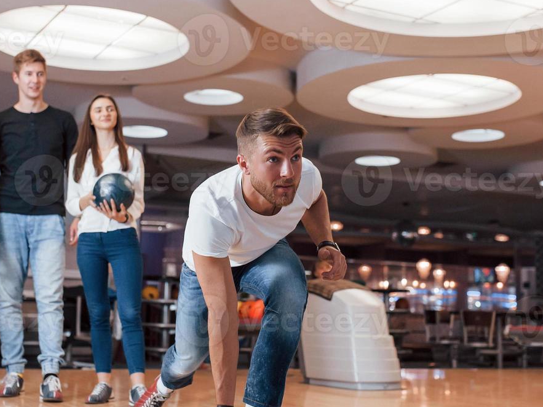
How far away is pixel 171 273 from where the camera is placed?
9.30 metres

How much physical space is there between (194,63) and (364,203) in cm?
895

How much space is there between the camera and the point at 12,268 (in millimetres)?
3469

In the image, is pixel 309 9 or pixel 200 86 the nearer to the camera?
pixel 309 9

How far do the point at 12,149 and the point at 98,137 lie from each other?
1.38 ft

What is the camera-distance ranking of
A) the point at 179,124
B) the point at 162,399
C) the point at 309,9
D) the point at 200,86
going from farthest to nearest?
the point at 179,124
the point at 200,86
the point at 309,9
the point at 162,399

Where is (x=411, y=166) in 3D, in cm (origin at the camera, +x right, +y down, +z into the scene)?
(209, -56, 1158)

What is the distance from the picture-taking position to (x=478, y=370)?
8252 millimetres

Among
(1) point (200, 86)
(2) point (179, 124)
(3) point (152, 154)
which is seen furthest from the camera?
(3) point (152, 154)

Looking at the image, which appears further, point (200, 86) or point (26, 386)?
point (200, 86)

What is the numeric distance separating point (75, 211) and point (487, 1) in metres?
3.96

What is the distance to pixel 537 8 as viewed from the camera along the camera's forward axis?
6059 mm

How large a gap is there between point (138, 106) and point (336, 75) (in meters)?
2.75

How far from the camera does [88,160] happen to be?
11.2ft

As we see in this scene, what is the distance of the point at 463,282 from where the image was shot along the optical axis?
21.4 m

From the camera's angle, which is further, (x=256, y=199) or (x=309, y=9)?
(x=309, y=9)

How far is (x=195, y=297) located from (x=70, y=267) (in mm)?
8070

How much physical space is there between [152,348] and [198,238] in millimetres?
7211

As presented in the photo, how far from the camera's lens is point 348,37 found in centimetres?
645

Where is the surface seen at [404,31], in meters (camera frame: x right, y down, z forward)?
(1.08, -1.40, 6.32)

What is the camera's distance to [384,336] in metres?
4.92

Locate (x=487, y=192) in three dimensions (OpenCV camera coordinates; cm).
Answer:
(390, -20, 1408)

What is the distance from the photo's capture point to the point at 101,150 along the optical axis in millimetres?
3438
